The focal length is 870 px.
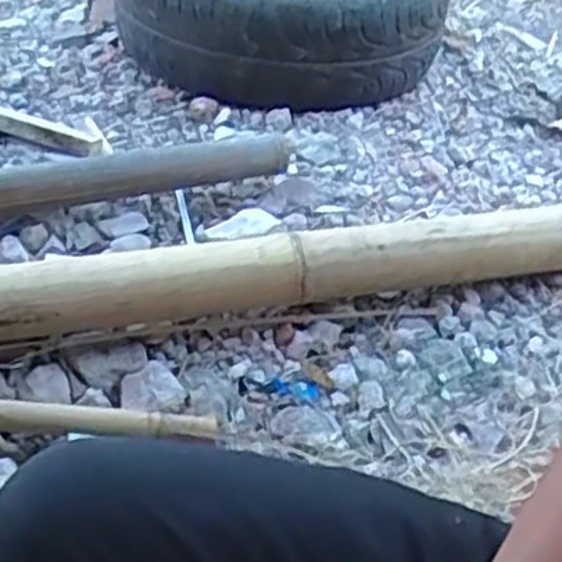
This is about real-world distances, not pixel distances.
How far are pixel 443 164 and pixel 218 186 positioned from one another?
0.385 m

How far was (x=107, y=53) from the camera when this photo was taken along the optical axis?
1621mm

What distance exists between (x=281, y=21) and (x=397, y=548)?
106.5 cm

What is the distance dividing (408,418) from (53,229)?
52.3 centimetres

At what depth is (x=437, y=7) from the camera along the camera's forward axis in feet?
5.036

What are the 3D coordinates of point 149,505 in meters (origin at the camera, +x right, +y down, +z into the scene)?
(-0.073, 0.124, 0.480)

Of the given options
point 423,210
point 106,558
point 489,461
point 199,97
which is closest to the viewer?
point 106,558

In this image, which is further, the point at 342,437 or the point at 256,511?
the point at 342,437

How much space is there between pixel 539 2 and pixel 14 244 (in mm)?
1511

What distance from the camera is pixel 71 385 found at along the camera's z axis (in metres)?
0.971

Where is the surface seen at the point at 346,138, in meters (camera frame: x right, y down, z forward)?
(0.108, -0.237, 1.451)

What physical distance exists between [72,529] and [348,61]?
1.081m

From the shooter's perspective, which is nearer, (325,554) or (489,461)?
(325,554)

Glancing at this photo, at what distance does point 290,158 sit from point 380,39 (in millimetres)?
263

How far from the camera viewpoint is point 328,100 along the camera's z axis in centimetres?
147.9

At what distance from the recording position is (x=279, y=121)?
1.454 m

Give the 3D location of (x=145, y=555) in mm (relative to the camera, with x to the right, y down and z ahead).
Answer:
(-71, 143, 456)

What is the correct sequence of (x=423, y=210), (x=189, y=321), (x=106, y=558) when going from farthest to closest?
1. (x=423, y=210)
2. (x=189, y=321)
3. (x=106, y=558)

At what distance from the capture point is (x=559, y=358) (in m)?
1.075

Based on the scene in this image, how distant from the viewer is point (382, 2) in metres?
1.435

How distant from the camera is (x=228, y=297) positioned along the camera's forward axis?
1027 millimetres

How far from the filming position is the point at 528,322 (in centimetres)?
113.1

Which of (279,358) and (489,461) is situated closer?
(489,461)
